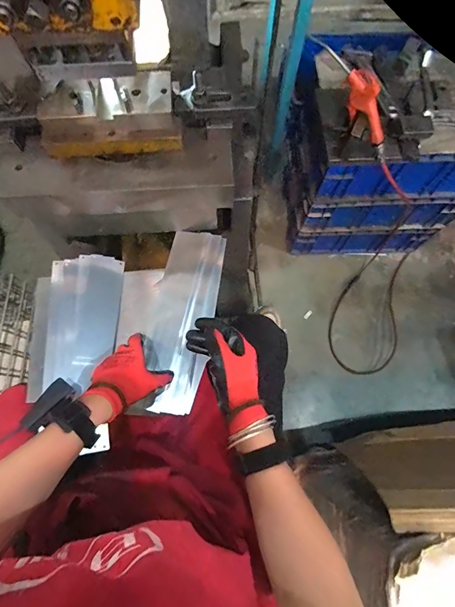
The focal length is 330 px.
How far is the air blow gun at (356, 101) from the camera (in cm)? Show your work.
Endpoints: (309, 36), (384, 162)
Physical size ≈ 27.5 cm
Size in pixels = √((384 - 309)² + (162 - 36)²) = 147 px
Distance from the camera = focal length × physical size / size in pixels = 330 × 27.5 / 147 = 61.7 cm
